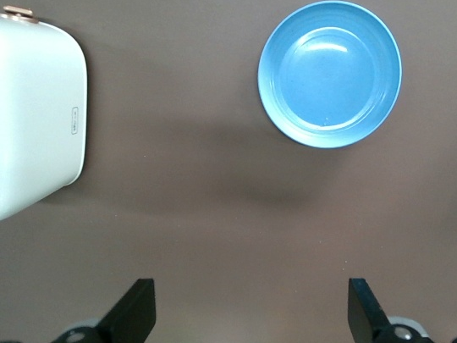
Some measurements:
Operator: In the wrist camera image, what side-to-side and up-down translation aligns the tool tip with the blue plate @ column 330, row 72?
Robot: 9.1 centimetres to the right / 16.2 centimetres up.
Operator: Figure out whether the white toaster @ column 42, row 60 lies left or right of the hand.
Robot: Left.
Operator: What is the depth gap between the gripper fingertips and the white toaster, along the approach direction only?
Robot: 21.9 centimetres.
Operator: What distance is the blue plate from the camera at?
Robot: 47.0 centimetres.
